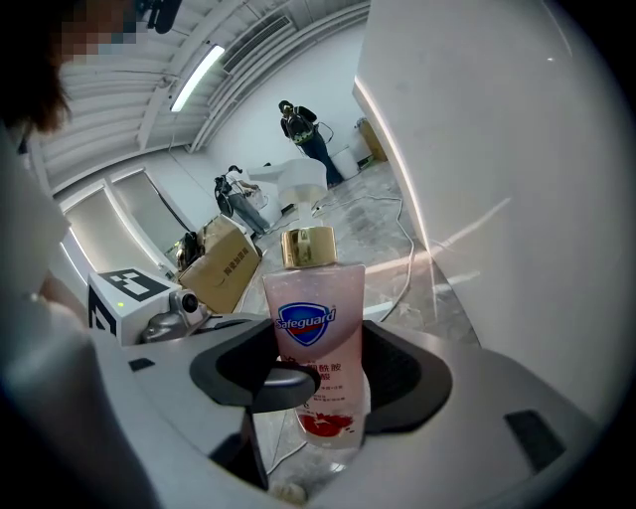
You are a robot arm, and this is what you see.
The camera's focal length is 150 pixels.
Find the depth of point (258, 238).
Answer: 2.66 m
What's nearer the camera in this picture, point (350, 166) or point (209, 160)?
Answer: Point (350, 166)
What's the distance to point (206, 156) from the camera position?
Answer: 2.72 m
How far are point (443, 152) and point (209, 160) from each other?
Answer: 4.36 m
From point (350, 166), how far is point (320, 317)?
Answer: 2.41 m
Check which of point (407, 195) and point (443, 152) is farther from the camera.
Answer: Point (407, 195)
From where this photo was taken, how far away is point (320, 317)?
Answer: 0.08 m
